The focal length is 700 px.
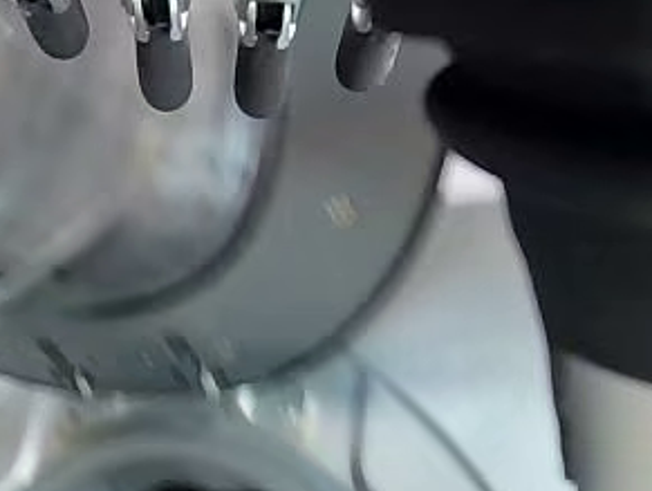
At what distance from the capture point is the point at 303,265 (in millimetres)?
262

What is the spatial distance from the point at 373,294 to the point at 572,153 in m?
0.205

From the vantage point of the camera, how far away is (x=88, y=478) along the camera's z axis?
397 millimetres

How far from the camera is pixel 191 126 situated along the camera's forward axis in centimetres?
22.8

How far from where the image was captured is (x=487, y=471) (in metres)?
0.299

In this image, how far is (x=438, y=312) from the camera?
0.331 m

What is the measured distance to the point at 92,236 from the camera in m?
0.278

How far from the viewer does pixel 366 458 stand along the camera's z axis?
1.053ft

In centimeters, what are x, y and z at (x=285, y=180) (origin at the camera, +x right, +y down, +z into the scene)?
(-1.4, -2.2, 23.4)

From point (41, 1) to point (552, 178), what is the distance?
108 mm

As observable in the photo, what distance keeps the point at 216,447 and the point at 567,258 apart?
12.44 inches

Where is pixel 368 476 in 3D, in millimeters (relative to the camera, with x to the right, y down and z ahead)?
(17, 100, 317)

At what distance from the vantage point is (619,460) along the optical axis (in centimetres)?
7.4

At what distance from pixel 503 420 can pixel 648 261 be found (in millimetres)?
257

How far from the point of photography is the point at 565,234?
0.065m

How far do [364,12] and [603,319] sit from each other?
0.362 feet

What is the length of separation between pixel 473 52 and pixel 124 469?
0.373m

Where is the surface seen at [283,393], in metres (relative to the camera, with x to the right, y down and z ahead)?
(-0.022, 0.072, 0.348)
